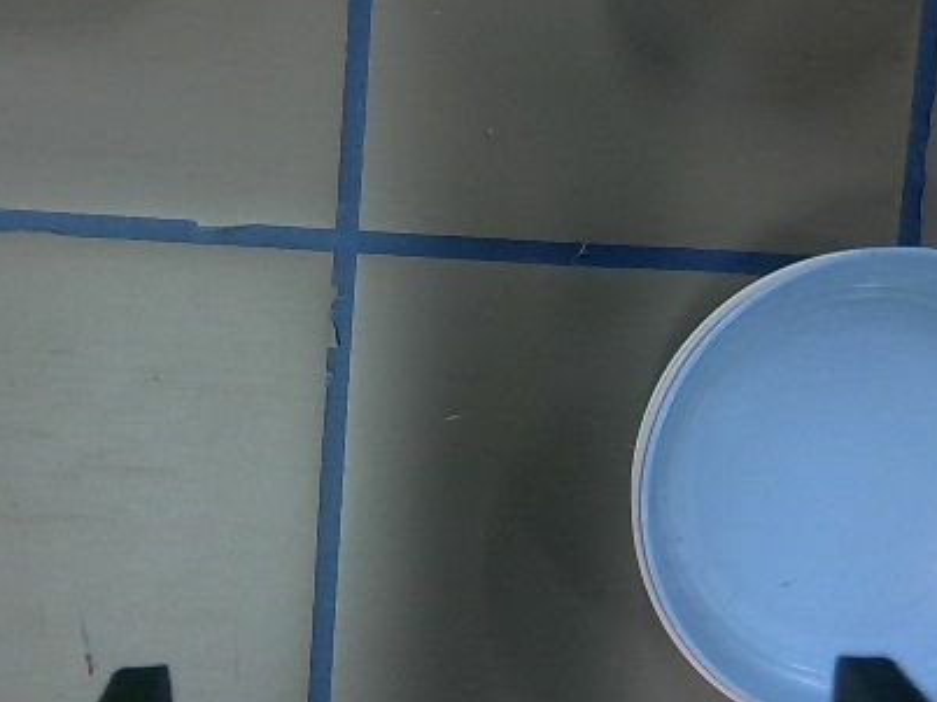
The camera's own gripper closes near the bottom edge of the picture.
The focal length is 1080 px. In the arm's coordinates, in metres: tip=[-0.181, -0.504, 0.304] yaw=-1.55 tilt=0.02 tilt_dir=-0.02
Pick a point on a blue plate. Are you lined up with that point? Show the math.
Blue plate: at (884, 467)
Going straight down, the gripper lands at: (440, 369)
Gap right in the picture ≈ 0.192 m
Gap up in the picture ≈ -0.045 m
Picture right, in the arm's axes = (cos(yaw), sin(yaw)) = (cos(-1.55), sin(-1.55)) = (0.021, -1.000)
Picture up, in the arm's axes = (-sin(yaw), cos(yaw)) = (1.000, 0.021)
Move = gap right * picture right + gap up * picture up = 0.192 * (0.021, -1.000) + (-0.045) * (1.000, 0.021) = (-0.041, -0.193) m
New position = tip + move = (-0.181, -0.504) + (-0.041, -0.193) = (-0.222, -0.697) m
Length of the move = sqrt((-0.041)^2 + (-0.193)^2) = 0.197 m
Lined up (within 0.02 m)? 0.197 >= 0.02, so no
